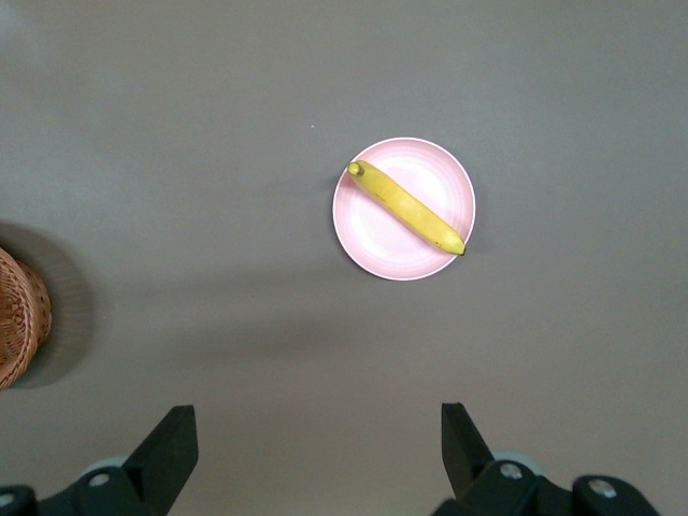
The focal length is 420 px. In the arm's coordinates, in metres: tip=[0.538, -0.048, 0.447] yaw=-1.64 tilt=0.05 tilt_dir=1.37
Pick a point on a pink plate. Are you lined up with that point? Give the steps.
Pink plate: at (378, 242)
Going straight down, the gripper lands at: (350, 266)
Offset right in the image ~ 0.043 m
Offset up in the image ~ 0.035 m
Image right, in the arm's axes = (cos(yaw), sin(yaw)) = (cos(-1.64), sin(-1.64)) = (-0.069, -0.998)
Image up, in the arm's axes = (-sin(yaw), cos(yaw)) = (0.998, -0.069)
Move = offset right * image right + offset up * image up = 0.043 * (-0.069, -0.998) + 0.035 * (0.998, -0.069) = (0.032, -0.045) m
Target = tip + move = (0.538, -0.048) + (0.032, -0.045) = (0.570, -0.093) m
Distance to move = sqrt(0.032**2 + (-0.045)**2) = 0.055 m
Lined up (within 0.02 m)? 0.055 >= 0.02, so no
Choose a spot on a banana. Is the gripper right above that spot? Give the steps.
Banana: at (376, 183)
Going straight down, the gripper lands at: (350, 266)
Offset right in the image ~ 0.038 m
Offset up in the image ~ 0.116 m
Image right, in the arm's axes = (cos(yaw), sin(yaw)) = (cos(-1.64), sin(-1.64)) = (-0.069, -0.998)
Image up, in the arm's axes = (-sin(yaw), cos(yaw)) = (0.998, -0.069)
Move = offset right * image right + offset up * image up = 0.038 * (-0.069, -0.998) + 0.116 * (0.998, -0.069) = (0.113, -0.046) m
Target = tip + move = (0.538, -0.048) + (0.113, -0.046) = (0.651, -0.094) m
Distance to move = sqrt(0.113**2 + (-0.046)**2) = 0.122 m
Lined up (within 0.02 m)? 0.122 >= 0.02, so no
